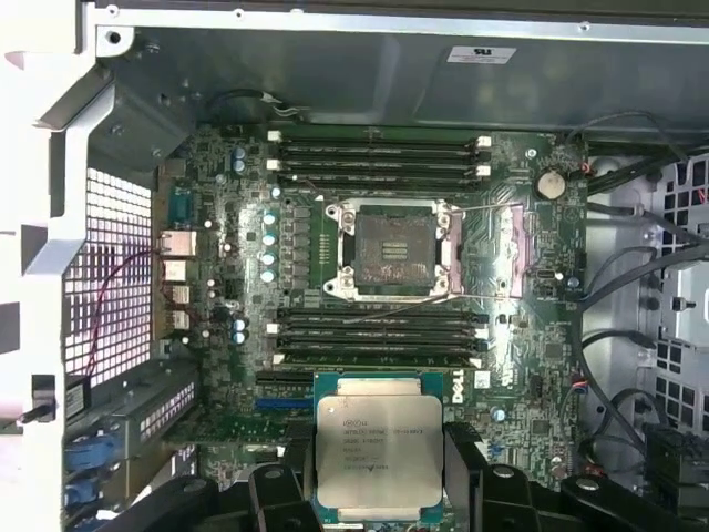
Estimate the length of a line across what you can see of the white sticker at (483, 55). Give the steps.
Real size: about 3.0 cm
Opposite edges: (449, 54), (511, 56)
Size in pixels = sqrt((511 - 449)^2 + (56 - 54)^2) = 62 px
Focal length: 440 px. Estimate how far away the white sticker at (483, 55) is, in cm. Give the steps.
Distance = focal length * real size / size in pixels = 440 * 3.0 / 62 = 21.3 cm
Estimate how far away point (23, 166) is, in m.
0.336
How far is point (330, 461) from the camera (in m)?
0.145
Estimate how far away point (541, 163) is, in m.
0.327
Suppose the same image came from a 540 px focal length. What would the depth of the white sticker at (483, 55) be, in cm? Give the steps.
Distance = focal length * real size / size in pixels = 540 * 3.0 / 62 = 26.1 cm
